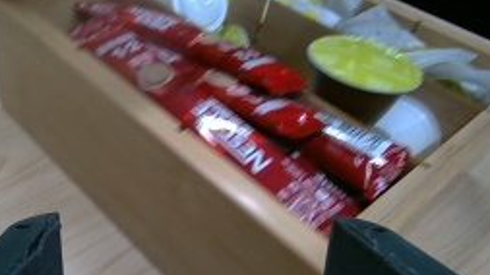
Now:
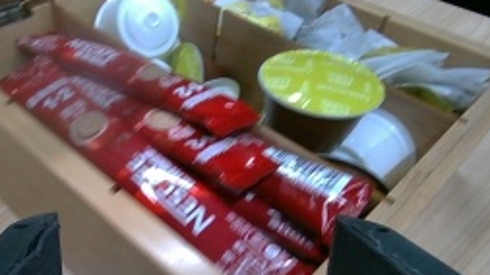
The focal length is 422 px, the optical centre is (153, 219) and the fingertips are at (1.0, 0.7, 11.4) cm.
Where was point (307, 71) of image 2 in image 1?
[352, 53]
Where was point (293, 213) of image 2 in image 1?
[337, 171]
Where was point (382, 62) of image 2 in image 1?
[415, 57]
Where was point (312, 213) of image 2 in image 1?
[357, 169]
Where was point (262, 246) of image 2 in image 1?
[313, 189]
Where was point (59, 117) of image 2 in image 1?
[127, 65]
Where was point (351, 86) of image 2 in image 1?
[392, 68]
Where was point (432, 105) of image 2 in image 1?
[462, 96]
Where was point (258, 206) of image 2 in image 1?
[304, 162]
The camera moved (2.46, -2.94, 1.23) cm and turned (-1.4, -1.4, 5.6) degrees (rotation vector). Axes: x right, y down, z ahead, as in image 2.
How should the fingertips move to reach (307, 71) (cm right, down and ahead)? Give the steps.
Match in image 1: (352, 53)
Lens distortion: small
Without the rotation = (352, 53) rotated by (1.4, 1.4, -5.6) degrees = (349, 19)
Parallax in y = 19 - 71 = -52 px
Pixels from centre = 19 - 219 = -200 px
Depth = (focal length · move down - pixels from centre · move ahead) / parallax = (422 · (-2.94) - (-200) · 1.23) / (-52) = (-1240.68 - (-246)) / (-52) = -994.68 / (-52) = 19.1 cm
Right of the camera = (x - centre x) · depth / focal length = (307 - 153) · 19.1 / 422 = 7.0 cm
Down from the camera = (y - centre y) · depth / focal length = (71 - 219) · 19.1 / 422 = -6.7 cm
Offset = (right, down, depth) - fingertips = (7.0, -6.7, 19.1) - (1.0, 0.7, 11.4) = (6.0, -7.4, 7.7) cm
Is that point where the fingertips would close? no
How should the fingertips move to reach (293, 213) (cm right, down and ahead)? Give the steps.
Match in image 1: (337, 171)
Lens distortion: small
Without the rotation = (337, 171) rotated by (1.4, 1.4, -5.6) degrees = (344, 141)
Parallax in y = 141 - 213 = -72 px
Pixels from centre = 141 - 219 = -78 px
Depth = (focal length · move down - pixels from centre · move ahead) / parallax = (422 · (-2.94) - (-78) · 1.23) / (-72) = (-1240.68 - (-95.94)) / (-72) = -1144.74 / (-72) = 15.9 cm
Right of the camera = (x - centre x) · depth / focal length = (293 - 153) · 15.9 / 422 = 5.3 cm
Down from the camera = (y - centre y) · depth / focal length = (213 - 219) · 15.9 / 422 = -0.2 cm
Offset = (right, down, depth) - fingertips = (5.3, -0.2, 15.9) - (1.0, 0.7, 11.4) = (4.3, -0.9, 4.5) cm
Is that point where the fingertips would close? no
